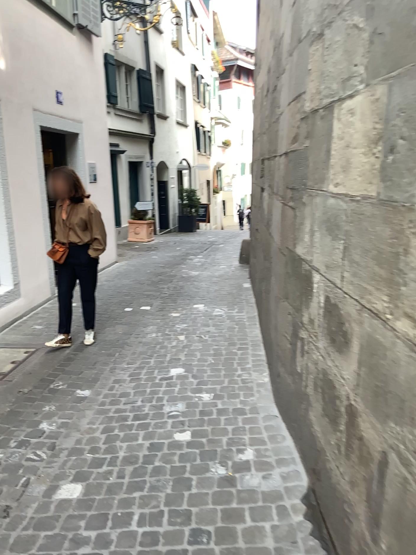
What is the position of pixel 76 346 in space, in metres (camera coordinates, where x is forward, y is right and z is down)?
(4.21, -1.17, 0.61)

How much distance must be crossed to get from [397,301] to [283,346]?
1449 millimetres

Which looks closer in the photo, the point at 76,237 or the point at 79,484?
the point at 79,484

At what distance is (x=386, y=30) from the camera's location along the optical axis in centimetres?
138

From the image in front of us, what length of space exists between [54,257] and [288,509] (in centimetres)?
293

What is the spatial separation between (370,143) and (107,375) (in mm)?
2773

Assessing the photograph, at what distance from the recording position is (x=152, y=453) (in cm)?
262

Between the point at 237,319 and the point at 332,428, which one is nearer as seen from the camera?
the point at 332,428

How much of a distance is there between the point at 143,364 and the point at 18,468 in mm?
1452

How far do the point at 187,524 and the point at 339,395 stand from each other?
88 cm

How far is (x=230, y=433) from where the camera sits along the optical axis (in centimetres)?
277

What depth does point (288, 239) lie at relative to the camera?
271 centimetres

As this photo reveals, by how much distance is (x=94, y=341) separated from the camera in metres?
4.40

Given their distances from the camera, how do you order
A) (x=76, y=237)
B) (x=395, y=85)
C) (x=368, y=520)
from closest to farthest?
1. (x=395, y=85)
2. (x=368, y=520)
3. (x=76, y=237)

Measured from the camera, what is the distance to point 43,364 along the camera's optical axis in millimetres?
3849

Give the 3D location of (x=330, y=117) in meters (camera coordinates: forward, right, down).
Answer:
(1.93, 0.50, -0.66)

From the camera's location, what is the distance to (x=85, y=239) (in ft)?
13.4

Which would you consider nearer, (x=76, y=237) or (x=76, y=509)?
(x=76, y=509)

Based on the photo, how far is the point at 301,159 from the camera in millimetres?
2494

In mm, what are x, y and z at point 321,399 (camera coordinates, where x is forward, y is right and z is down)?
(2064, 493, 530)

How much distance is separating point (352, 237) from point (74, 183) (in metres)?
3.11

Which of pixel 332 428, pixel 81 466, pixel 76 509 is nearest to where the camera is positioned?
pixel 332 428

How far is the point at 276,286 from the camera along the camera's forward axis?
113 inches
